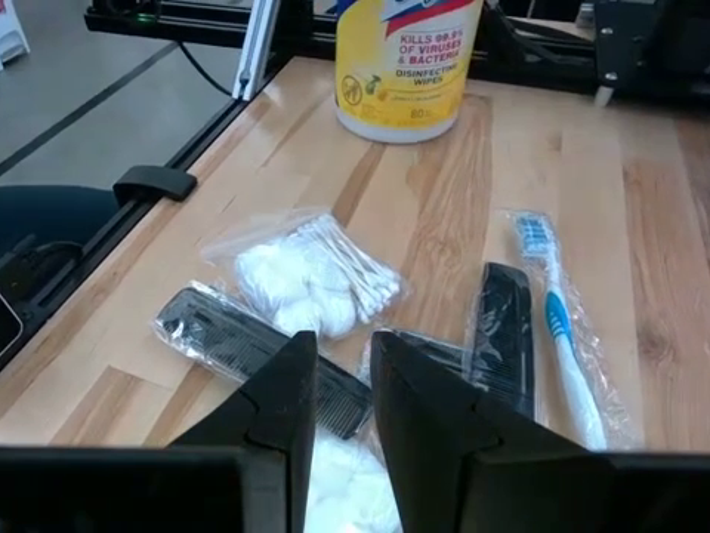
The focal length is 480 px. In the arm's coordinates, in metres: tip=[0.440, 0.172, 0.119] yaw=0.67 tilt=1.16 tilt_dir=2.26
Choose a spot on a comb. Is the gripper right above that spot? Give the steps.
Comb: pixel (218, 332)
Where the gripper would land: (339, 517)
Gap right in the image ≈ -0.057 m
Gap up in the image ≈ 0.091 m
Image right, in the arm's axes = (cos(yaw), sin(yaw)) = (cos(0.67), sin(0.67)) = (0.784, 0.621)
Image up, in the arm's axes = (-sin(yaw), cos(yaw)) = (-0.621, 0.784)
Move = gap right · image right + gap up · image up = -0.057 · (0.784, 0.621) + 0.091 · (-0.621, 0.784) = (-0.101, 0.036) m
Target = tip + move = (0.440, 0.172) + (-0.101, 0.036) = (0.339, 0.208) m
Length of the move = √((-0.101)² + 0.036²) = 0.107 m
Lined up (within 0.02 m)? 0.107 ≥ 0.02, so no
